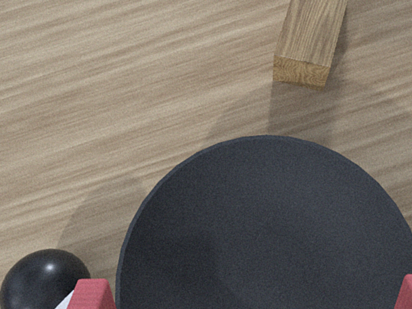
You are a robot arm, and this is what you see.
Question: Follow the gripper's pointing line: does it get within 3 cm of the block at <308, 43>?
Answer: No.

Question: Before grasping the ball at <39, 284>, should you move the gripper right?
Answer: No.

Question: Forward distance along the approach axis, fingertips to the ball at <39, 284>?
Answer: Approximately 7.1 cm.

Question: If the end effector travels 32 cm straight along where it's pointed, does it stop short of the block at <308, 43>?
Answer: No.

